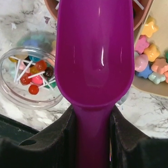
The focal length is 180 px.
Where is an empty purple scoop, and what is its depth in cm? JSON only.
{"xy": [95, 41], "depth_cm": 15.1}
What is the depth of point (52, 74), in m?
0.231
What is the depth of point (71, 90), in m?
0.127
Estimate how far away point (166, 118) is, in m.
0.326
